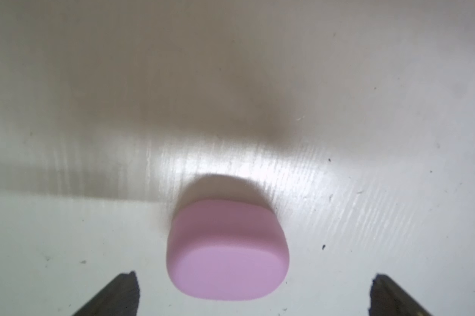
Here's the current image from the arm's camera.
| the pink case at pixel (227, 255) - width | 2.1 in |
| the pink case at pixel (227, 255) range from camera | 4.3 in |
